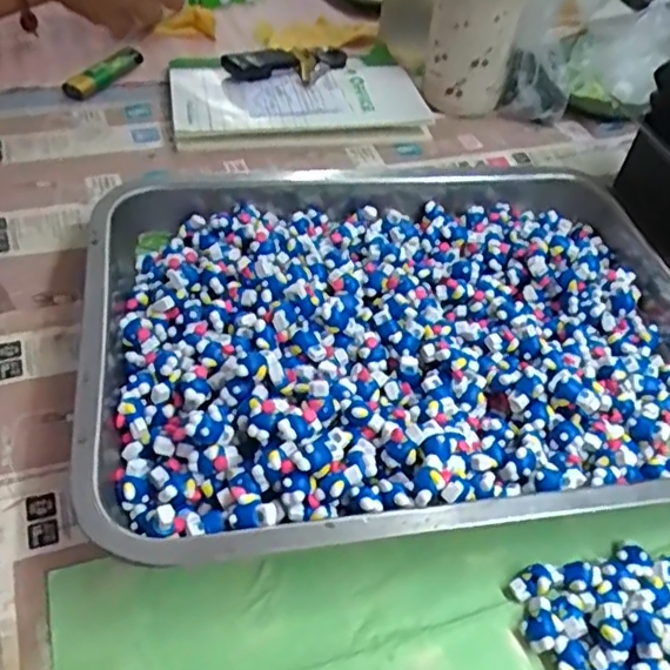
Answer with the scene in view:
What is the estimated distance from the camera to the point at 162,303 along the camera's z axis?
14.56 inches

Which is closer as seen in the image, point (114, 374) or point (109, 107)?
point (114, 374)

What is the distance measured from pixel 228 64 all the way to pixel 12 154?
0.178 metres

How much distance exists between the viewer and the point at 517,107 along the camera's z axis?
1.882ft

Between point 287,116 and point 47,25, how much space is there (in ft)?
0.925

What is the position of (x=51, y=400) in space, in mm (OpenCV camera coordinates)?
(-151, 35, 369)

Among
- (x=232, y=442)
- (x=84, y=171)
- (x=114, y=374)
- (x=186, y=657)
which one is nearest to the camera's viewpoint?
(x=186, y=657)

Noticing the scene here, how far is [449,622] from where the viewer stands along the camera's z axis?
303mm

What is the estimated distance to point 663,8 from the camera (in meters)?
0.545

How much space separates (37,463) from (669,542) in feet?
1.027

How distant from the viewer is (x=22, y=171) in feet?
1.592

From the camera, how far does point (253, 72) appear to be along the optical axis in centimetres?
54.5

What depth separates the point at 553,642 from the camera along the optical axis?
29.1 cm

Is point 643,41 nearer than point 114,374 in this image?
No

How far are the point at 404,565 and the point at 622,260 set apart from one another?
0.268 meters

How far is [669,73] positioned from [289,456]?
1.197 ft

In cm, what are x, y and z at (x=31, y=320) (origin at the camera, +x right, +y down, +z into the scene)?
(-18.3, -0.9, 41.6)

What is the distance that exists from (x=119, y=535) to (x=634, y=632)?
212mm

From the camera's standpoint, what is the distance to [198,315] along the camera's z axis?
0.364 m

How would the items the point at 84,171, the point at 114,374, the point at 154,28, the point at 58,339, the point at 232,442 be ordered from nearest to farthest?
the point at 232,442 < the point at 114,374 < the point at 58,339 < the point at 84,171 < the point at 154,28

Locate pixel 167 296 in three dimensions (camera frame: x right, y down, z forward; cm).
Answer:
(-9.0, -2.0, 37.1)

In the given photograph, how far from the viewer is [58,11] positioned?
2.070ft

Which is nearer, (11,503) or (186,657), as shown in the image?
(186,657)
